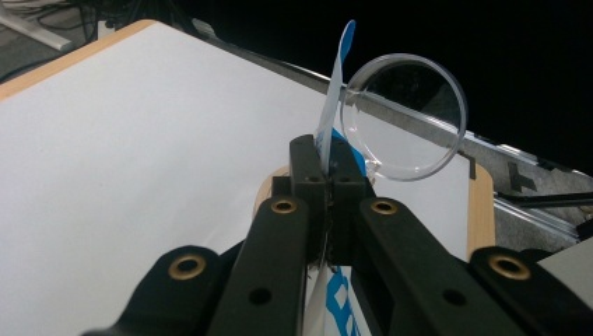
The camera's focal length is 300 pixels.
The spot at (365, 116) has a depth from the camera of 21 centimetres.
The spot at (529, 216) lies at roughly 123 centimetres from the camera.
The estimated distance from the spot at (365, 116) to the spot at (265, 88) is 24 centimetres.
